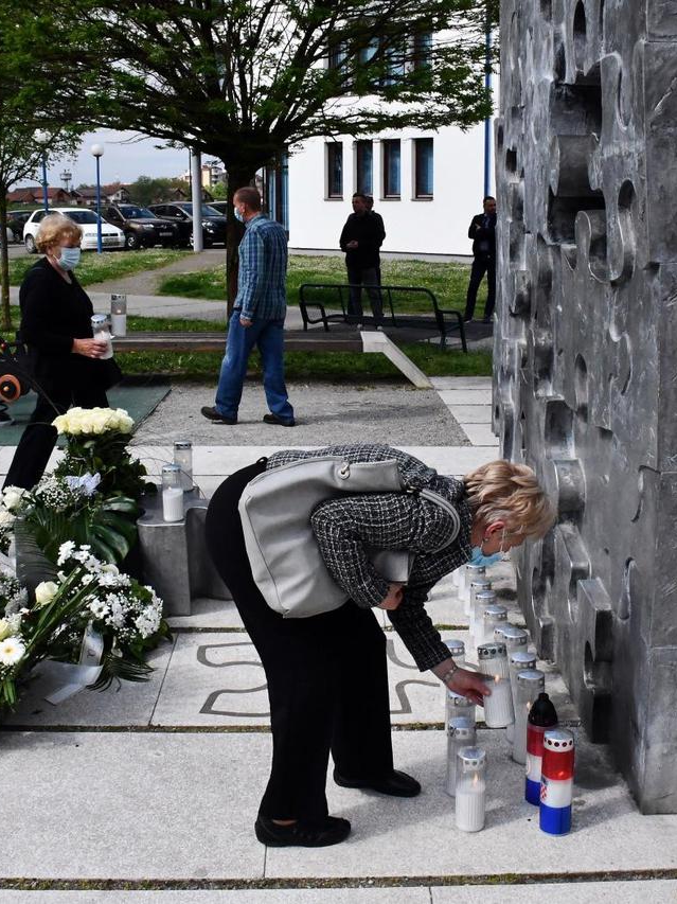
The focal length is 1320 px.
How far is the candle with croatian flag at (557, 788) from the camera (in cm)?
404.3
